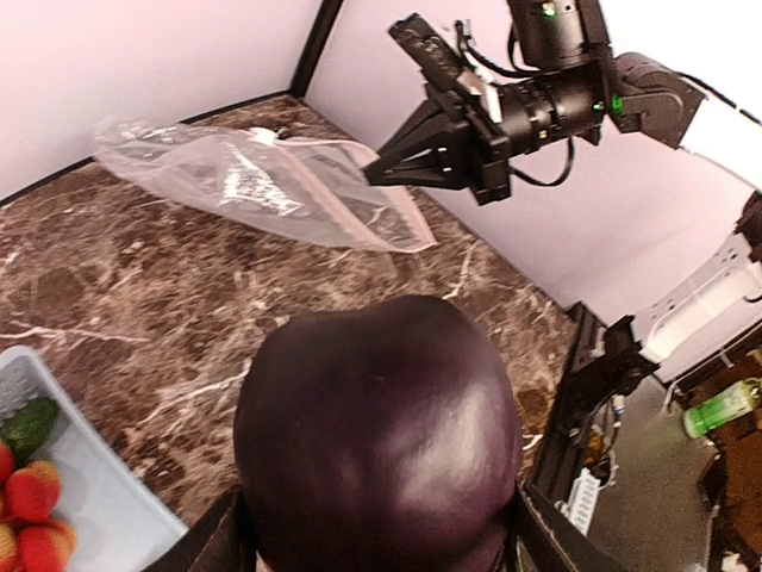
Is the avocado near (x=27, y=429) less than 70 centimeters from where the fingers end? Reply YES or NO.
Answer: YES
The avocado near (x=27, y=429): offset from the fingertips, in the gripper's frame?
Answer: left: 27.5 centimeters, down: 10.9 centimeters and forward: 10.1 centimeters
